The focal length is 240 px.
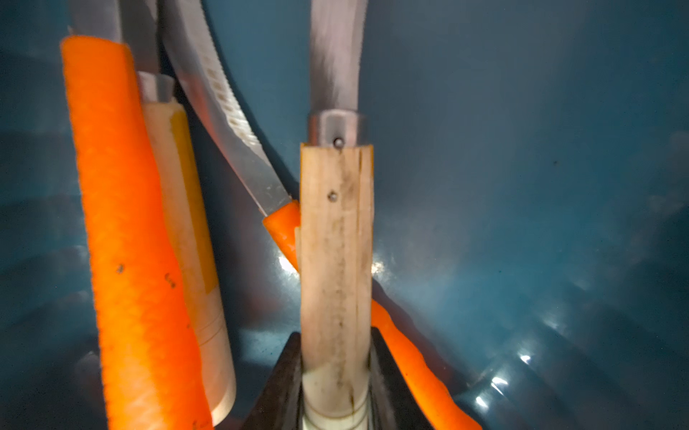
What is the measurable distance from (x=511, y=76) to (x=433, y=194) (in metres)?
0.044

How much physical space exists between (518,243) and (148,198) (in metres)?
0.134

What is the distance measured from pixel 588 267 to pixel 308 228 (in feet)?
0.397

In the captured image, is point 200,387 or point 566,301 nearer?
point 200,387

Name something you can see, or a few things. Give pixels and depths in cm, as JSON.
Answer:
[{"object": "dark teal tray", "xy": [522, 186], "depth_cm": 9.3}, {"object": "wooden-handled sickle", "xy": [336, 241], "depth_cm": 6.6}]

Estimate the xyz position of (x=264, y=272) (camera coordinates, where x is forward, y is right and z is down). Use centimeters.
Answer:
(10.4, -3.1, 2.6)

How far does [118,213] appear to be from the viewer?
63 millimetres

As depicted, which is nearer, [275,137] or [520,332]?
[275,137]

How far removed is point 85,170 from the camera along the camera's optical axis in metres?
0.062

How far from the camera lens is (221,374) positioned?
0.098 metres

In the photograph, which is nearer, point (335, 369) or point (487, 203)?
point (335, 369)

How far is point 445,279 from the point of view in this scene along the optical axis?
106mm

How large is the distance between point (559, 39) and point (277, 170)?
0.333 feet

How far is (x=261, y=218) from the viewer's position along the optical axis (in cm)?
9.7

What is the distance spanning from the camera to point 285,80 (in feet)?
0.266

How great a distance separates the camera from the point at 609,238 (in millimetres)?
98

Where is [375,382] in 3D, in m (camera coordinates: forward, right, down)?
(0.074, 0.012, 0.049)

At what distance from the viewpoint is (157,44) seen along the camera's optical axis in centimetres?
7.4
